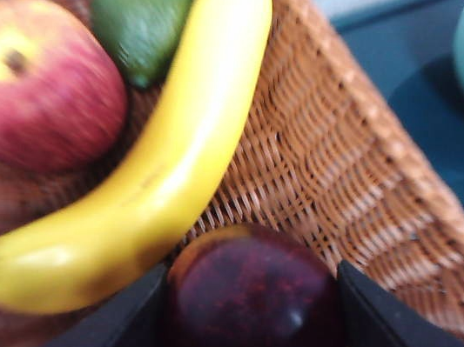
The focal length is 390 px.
Someone sharing the camera's viewpoint is told to glance toward the red apple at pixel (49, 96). With 12 o'clock straight ahead, should they glance nearer 9 o'clock or 3 o'clock?

9 o'clock

Which way does the red apple travel if it's shoved inward, toward the photo's middle, right or left?

right

